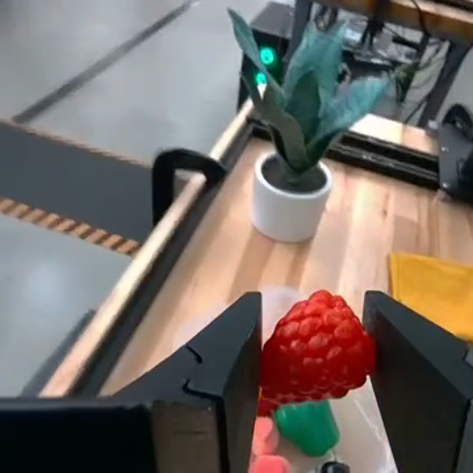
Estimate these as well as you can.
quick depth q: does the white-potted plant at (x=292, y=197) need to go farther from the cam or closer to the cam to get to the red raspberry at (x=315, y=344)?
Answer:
Closer.
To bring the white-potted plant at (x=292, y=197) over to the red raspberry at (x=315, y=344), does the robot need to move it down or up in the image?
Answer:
Down.
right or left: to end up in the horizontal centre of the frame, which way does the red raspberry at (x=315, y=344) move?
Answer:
Left.
